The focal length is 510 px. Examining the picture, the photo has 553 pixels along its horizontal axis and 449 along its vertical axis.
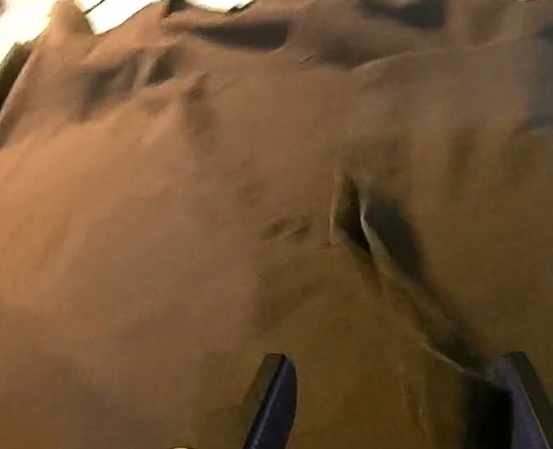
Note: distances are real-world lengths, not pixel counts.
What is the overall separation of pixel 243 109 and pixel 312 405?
149 mm

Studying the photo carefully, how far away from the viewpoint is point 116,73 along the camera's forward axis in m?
0.28

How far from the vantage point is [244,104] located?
24.4 cm

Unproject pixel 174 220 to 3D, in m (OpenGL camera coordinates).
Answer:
(-0.043, 0.002, -0.210)

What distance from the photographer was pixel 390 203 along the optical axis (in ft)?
0.58

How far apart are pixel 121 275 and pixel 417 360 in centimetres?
12.4

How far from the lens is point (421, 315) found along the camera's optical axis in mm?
142

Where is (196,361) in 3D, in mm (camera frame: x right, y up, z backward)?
(-28, -45, -165)

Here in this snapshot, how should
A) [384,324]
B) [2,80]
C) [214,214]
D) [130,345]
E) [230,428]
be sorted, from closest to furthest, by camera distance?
[230,428]
[384,324]
[130,345]
[214,214]
[2,80]

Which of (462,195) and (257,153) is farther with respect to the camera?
(257,153)

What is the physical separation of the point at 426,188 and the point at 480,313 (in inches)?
2.10

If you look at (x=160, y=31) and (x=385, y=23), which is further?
(x=160, y=31)

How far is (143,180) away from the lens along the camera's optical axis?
233mm

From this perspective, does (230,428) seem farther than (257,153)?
No

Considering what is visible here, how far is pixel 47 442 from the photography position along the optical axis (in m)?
0.16

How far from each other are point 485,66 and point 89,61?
22.8 cm

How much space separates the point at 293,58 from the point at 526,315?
18.2 cm

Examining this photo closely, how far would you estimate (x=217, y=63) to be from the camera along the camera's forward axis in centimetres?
27.6

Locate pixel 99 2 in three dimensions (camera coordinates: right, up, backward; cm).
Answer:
(-18.0, 20.9, -43.8)

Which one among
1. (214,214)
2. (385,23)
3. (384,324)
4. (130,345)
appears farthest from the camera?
(385,23)

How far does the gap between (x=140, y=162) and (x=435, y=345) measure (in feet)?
0.55

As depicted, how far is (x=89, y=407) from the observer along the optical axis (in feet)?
0.55

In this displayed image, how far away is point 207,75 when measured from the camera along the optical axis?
27.0 cm
